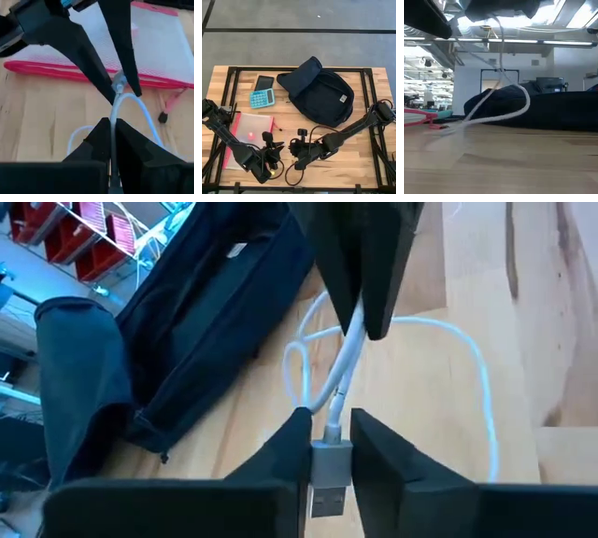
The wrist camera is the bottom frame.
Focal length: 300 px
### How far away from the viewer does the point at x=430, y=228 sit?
30.1 centimeters.

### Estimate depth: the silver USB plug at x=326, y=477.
9.3 centimeters.

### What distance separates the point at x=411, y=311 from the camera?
26.9 centimeters.

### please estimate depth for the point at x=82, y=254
327.9 centimeters.

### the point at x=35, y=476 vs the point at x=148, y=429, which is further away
The point at x=35, y=476.

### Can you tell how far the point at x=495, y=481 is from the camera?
17.9 centimeters.

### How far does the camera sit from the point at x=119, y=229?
303.9 centimeters.

